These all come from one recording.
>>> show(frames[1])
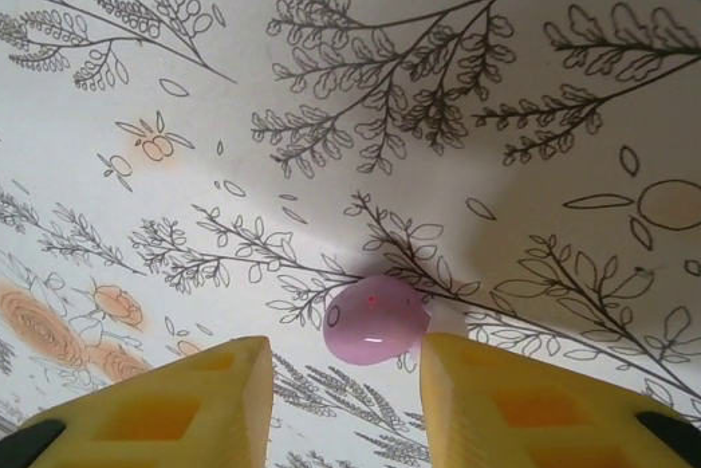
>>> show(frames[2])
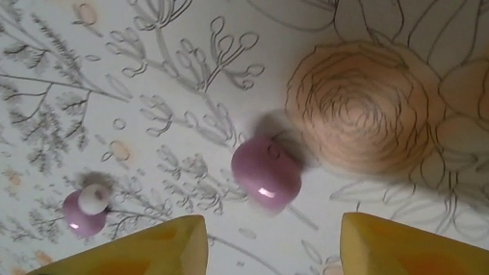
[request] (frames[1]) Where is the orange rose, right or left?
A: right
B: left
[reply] B
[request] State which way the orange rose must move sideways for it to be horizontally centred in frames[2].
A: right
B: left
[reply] B
